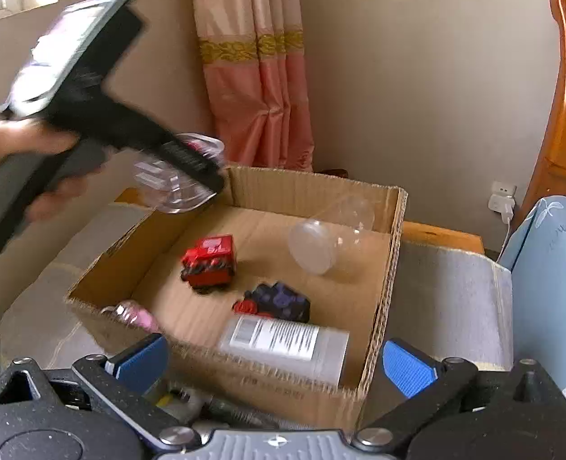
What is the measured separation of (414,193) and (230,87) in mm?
696

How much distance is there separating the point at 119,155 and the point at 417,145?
84.0cm

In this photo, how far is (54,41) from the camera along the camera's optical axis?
12.6 cm

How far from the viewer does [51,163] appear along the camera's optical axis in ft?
0.464

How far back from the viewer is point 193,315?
11.82 inches

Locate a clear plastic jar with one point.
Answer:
[325, 240]

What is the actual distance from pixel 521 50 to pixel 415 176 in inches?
21.97

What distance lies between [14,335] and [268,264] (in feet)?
1.064

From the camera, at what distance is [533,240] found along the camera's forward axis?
699 mm

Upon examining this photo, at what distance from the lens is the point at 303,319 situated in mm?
269

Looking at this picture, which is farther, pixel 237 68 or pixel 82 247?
pixel 237 68

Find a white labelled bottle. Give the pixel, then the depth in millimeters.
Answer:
(284,346), 201 millimeters

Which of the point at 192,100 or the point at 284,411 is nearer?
the point at 284,411

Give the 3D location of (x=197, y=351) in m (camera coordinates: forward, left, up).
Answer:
(0.199, 0.055, -0.076)

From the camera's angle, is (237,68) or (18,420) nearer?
(18,420)

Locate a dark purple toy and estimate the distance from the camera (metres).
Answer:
(277, 301), 0.270 metres

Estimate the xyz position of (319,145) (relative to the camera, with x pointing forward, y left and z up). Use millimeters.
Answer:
(1093, -122, 281)

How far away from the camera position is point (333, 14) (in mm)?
822

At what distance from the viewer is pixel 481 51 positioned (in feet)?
2.385

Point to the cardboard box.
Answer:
(392, 240)

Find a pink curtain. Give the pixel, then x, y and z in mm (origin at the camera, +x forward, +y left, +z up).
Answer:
[262,87], at (716, 46, 325)

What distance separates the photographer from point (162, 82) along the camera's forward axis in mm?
647

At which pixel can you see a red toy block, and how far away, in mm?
(210, 263), 314 mm
